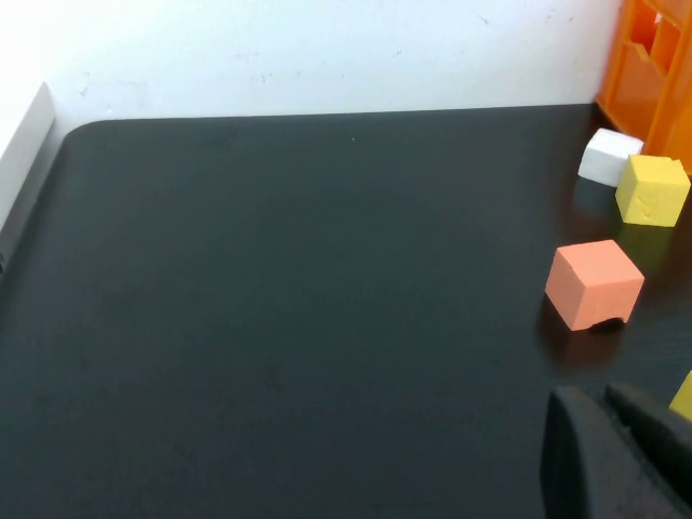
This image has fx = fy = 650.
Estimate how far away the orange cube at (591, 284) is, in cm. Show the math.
Real size ~ 5.6 cm
Opposite edges: (546, 292), (642, 276)
Apparent size = sqrt((642 - 546)**2 + (292 - 276)**2) = 97 px
Distance = focal length * real size / apparent size = 650 * 5.6 / 97 = 37.5 cm
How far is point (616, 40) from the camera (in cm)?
56.4
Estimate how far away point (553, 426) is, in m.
0.11
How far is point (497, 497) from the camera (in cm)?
30.8
